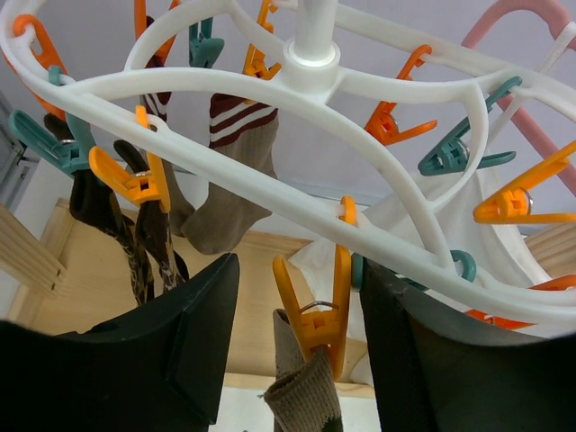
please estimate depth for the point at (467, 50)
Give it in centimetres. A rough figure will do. 18 cm
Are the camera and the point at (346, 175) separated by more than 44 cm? yes
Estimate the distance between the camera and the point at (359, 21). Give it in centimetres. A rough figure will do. 18 cm
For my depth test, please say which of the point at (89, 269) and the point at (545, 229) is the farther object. the point at (89, 269)
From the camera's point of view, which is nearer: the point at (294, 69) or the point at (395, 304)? the point at (395, 304)
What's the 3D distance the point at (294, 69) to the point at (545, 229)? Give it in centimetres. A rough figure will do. 30 cm
